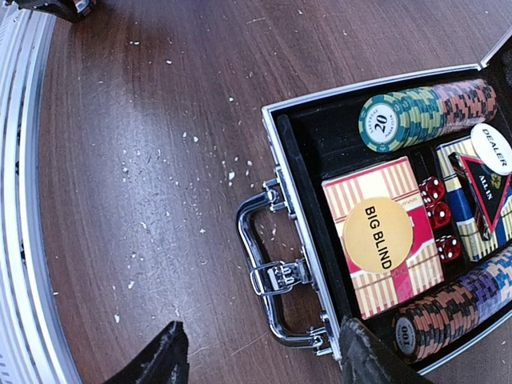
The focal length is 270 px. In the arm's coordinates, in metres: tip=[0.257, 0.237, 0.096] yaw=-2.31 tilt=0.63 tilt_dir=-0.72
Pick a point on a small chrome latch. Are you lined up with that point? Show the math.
Small chrome latch: pixel (274, 278)
Going straight down, the gripper lands at: (265, 299)
Error right in the picture ≈ 0.006 m
Error up in the picture ≈ 0.016 m
Picture right, in the arm's axes = (cos(yaw), sin(yaw)) = (cos(-2.31), sin(-2.31)) = (-0.674, -0.739)
Picture up, in the arm's axes = (-sin(yaw), cos(yaw)) = (0.739, -0.674)
Move = error right · picture right + error up · picture up = 0.006 · (-0.674, -0.739) + 0.016 · (0.739, -0.674) = (0.008, -0.015) m
New position = tip + move = (0.257, 0.237) + (0.008, -0.015) = (0.265, 0.222) m
Distance to move = √(0.008² + (-0.015)²) = 0.017 m
Lined up (within 0.02 m)? 0.017 < 0.02, so yes
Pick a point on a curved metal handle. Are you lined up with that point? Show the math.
Curved metal handle: pixel (312, 339)
Going straight down, the gripper lands at: (265, 299)
Error right in the picture ≈ 0.028 m
Error up in the picture ≈ -0.025 m
Picture right, in the arm's axes = (cos(yaw), sin(yaw)) = (cos(-2.31), sin(-2.31)) = (-0.674, -0.739)
Picture up, in the arm's axes = (-sin(yaw), cos(yaw)) = (0.739, -0.674)
Move = error right · picture right + error up · picture up = 0.028 · (-0.674, -0.739) + (-0.025) · (0.739, -0.674) = (-0.037, -0.004) m
New position = tip + move = (0.257, 0.237) + (-0.037, -0.004) = (0.220, 0.233) m
Distance to move = √((-0.037)² + (-0.004)²) = 0.037 m
Lined up (within 0.02 m)? 0.037 ≥ 0.02, so no
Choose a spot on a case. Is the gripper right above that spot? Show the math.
Case: pixel (317, 147)
Going straight down, the gripper lands at: (265, 299)
Error right in the picture ≈ 0.038 m
Error up in the picture ≈ 0.102 m
Picture right, in the arm's axes = (cos(yaw), sin(yaw)) = (cos(-2.31), sin(-2.31)) = (-0.674, -0.739)
Picture up, in the arm's axes = (-sin(yaw), cos(yaw)) = (0.739, -0.674)
Move = error right · picture right + error up · picture up = 0.038 · (-0.674, -0.739) + 0.102 · (0.739, -0.674) = (0.050, -0.097) m
New position = tip + move = (0.257, 0.237) + (0.050, -0.097) = (0.307, 0.140) m
Distance to move = √(0.050² + (-0.097)²) = 0.109 m
Lined up (within 0.02 m)? 0.109 ≥ 0.02, so no
